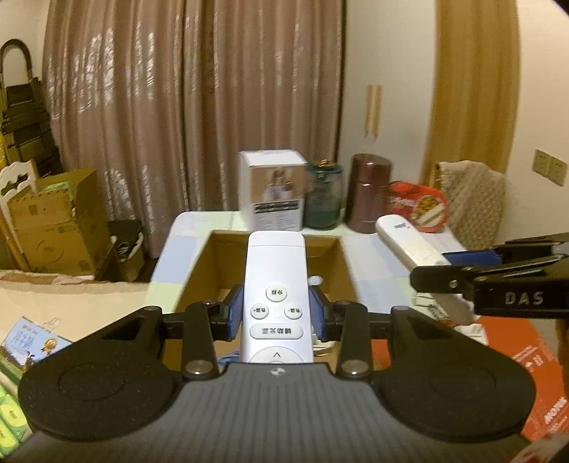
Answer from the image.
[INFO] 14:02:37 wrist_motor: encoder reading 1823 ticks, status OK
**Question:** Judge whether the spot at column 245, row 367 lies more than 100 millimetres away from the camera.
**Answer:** no

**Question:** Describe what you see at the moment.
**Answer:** I see a white object with round markings in front of an open cardboard box on a white table, with black gripper parts along the bottom, a box and dark cylindrical containers behind, and curtains in the background.

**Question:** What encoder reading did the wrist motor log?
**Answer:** The wrist motor logged an encoder reading of 1823 ticks.

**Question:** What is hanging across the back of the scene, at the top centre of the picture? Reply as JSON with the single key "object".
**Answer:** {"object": "curtain"}

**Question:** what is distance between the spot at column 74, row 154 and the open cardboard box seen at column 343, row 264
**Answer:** approx. 1766 millimetres

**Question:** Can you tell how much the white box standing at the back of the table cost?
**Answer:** No, I can't tell its price from the picture.

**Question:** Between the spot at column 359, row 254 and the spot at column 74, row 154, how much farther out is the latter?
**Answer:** approx. 694 millimetres

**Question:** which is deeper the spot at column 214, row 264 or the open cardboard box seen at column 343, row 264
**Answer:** the spot at column 214, row 264

